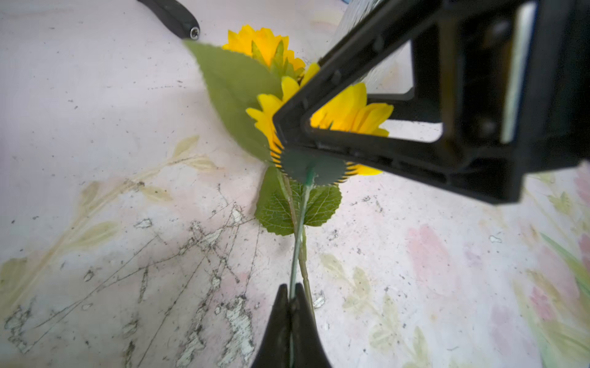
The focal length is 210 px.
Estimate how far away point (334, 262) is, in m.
0.182
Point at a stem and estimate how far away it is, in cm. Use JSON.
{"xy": [310, 178], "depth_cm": 11.6}
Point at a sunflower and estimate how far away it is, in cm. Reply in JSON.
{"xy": [249, 39], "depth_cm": 15.0}
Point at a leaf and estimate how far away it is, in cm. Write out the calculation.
Pixel: (154, 193)
Opposite edges: (139, 188), (172, 199)
Apparent size = sqrt((172 - 139)^2 + (199 - 188)^2) = 35 px
Real size ≈ 2.6 cm
Distance = focal length * real size / apparent size = 210 * 2.6 / 35 = 15.6 cm
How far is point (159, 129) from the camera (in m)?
0.186
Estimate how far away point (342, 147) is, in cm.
8.4
